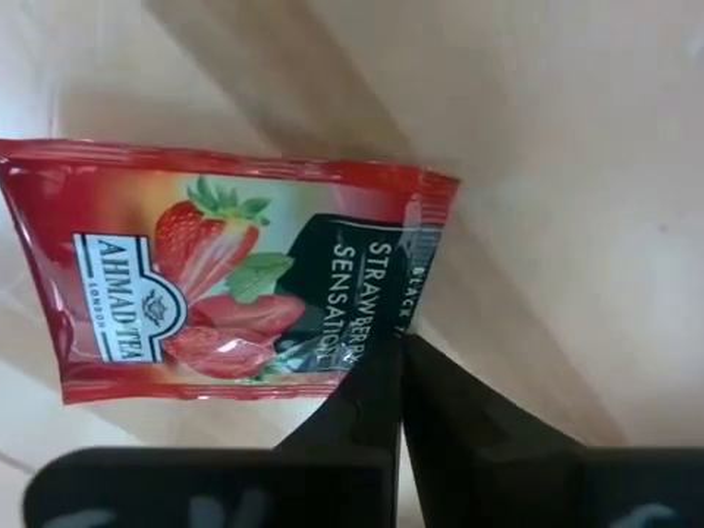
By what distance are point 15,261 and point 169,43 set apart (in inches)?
2.13

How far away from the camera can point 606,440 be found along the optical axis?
0.408 ft

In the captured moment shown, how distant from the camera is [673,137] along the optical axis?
76 mm

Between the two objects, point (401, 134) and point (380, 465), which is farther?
point (401, 134)

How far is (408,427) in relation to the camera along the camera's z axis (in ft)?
0.296

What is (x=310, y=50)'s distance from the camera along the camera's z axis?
0.223 ft

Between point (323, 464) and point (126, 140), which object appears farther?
point (126, 140)

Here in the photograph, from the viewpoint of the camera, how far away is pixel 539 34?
0.067 m

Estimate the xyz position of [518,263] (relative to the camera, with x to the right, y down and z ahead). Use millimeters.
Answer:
(32, 0, 90)

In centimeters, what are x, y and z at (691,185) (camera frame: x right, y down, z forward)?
(5.8, -1.3, 8.1)

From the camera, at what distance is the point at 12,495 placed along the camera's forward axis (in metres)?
0.139

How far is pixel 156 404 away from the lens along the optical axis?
114 mm

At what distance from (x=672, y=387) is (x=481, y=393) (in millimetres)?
68

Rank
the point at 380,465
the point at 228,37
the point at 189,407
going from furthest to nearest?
the point at 189,407 > the point at 228,37 > the point at 380,465

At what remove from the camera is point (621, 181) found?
8.0cm

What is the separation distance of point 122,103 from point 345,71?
34 mm

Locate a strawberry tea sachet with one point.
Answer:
[200,279]

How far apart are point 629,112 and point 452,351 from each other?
2.23 inches
